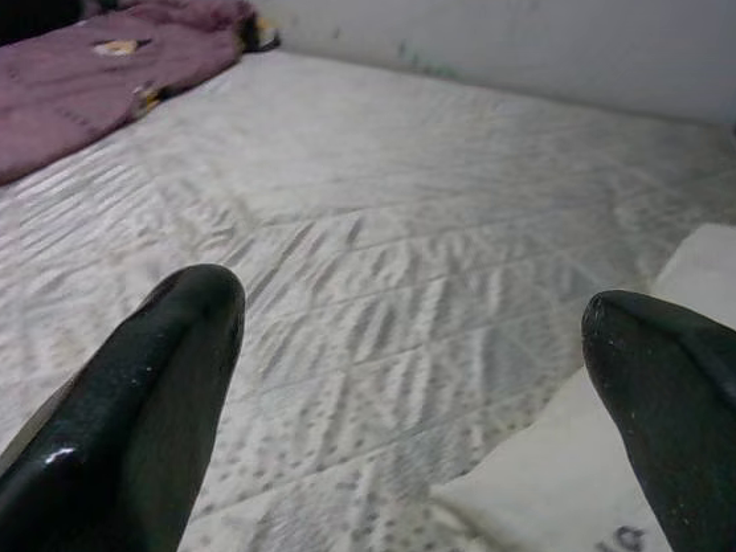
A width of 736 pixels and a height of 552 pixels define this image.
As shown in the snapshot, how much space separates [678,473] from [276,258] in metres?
0.65

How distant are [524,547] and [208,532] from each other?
23.2 cm

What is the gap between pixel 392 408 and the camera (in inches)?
20.45

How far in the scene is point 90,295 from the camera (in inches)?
24.42

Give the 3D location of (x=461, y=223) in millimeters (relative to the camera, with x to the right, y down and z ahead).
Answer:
(140, -80, 810)

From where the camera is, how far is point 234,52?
4.397ft

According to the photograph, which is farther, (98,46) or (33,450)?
(98,46)

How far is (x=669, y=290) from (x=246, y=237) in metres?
0.52

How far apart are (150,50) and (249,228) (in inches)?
30.06

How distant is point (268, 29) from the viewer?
1.44 m

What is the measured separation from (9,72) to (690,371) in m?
1.35

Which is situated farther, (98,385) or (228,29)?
(228,29)

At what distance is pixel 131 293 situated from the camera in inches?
24.76

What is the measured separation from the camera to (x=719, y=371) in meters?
0.07

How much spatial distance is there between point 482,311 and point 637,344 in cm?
57.0

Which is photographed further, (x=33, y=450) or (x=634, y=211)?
(x=634, y=211)

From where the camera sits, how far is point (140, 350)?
0.227ft

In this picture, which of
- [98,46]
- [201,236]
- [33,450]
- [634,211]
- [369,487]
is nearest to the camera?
[33,450]

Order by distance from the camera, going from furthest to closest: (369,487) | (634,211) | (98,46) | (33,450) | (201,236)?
1. (98,46)
2. (634,211)
3. (201,236)
4. (369,487)
5. (33,450)

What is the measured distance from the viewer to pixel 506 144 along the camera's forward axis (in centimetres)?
107.0

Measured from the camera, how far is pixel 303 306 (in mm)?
628

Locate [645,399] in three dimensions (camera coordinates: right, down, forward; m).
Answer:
(0.043, 0.019, 0.082)

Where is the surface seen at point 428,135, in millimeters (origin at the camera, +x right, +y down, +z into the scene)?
(120, -281, 1073)
